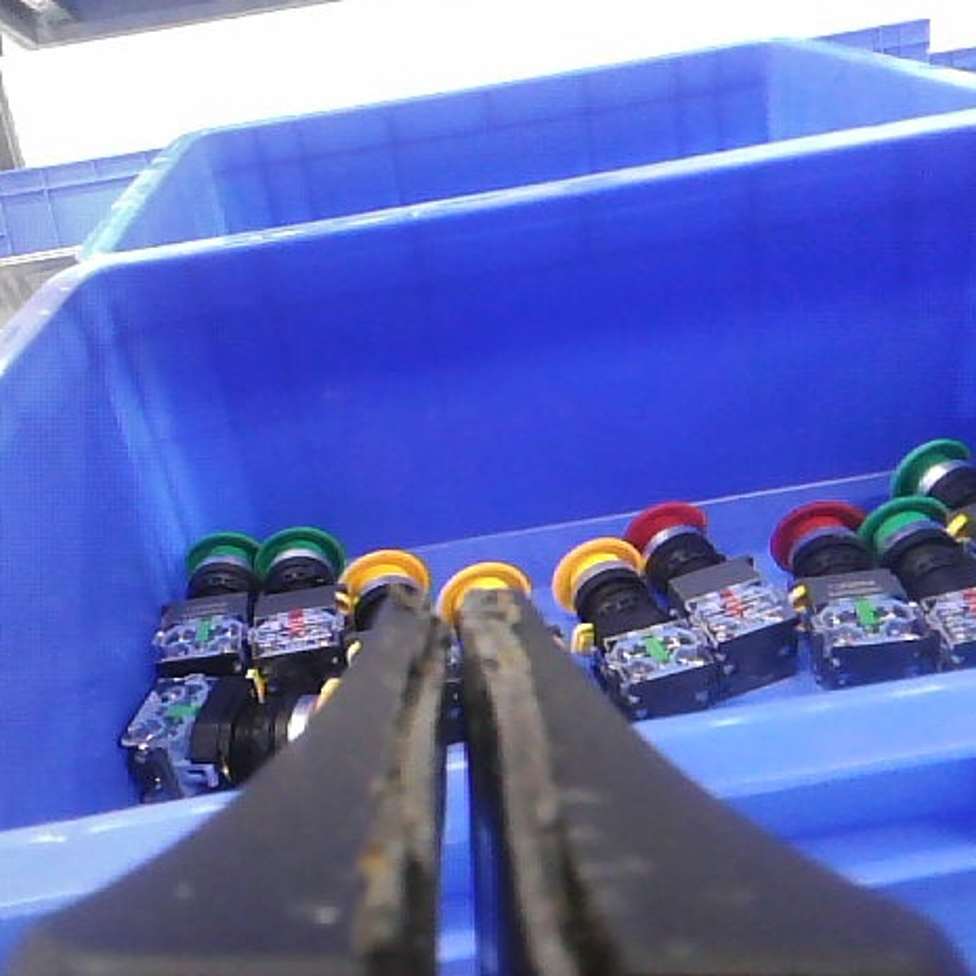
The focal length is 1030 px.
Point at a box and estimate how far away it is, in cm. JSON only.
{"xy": [234, 179], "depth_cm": 69.9}
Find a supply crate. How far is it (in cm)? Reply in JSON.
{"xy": [481, 376], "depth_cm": 44.0}
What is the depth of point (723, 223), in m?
0.421
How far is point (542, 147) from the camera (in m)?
0.704
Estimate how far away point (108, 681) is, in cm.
35.0
